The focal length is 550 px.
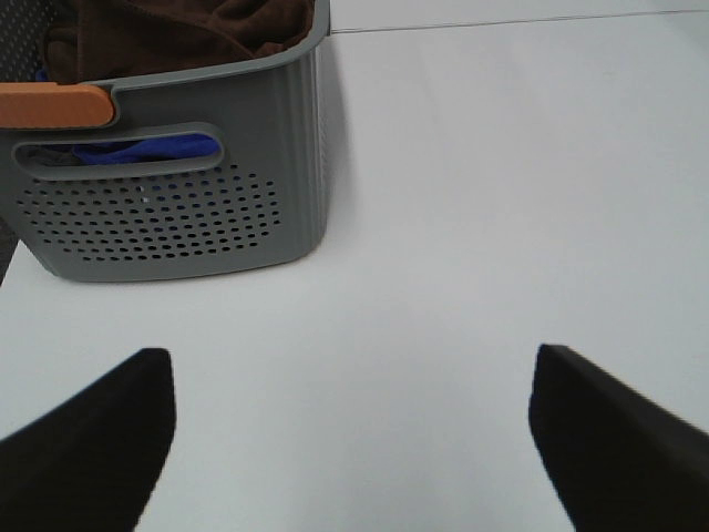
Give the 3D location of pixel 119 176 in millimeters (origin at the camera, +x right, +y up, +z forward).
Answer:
(-144, 40, 339)

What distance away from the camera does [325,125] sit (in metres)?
0.566

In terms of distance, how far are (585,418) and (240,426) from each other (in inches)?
12.05

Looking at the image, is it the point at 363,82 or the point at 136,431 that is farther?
the point at 363,82

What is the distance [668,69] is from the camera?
61.4 cm

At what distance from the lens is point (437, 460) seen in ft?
1.143

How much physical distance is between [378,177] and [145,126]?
0.246 meters

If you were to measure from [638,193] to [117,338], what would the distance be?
454 millimetres

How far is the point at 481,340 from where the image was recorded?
402mm

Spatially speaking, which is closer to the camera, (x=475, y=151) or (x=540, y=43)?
(x=475, y=151)

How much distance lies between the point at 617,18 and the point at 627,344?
473mm

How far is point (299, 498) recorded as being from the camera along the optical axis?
336 millimetres

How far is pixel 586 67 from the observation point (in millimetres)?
621

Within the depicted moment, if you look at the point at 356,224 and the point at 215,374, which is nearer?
the point at 215,374

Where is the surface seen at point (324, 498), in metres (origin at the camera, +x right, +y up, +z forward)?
(-0.017, -0.156, 0.336)

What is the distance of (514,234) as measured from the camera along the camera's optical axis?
46.6 cm

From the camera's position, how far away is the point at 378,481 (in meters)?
0.341
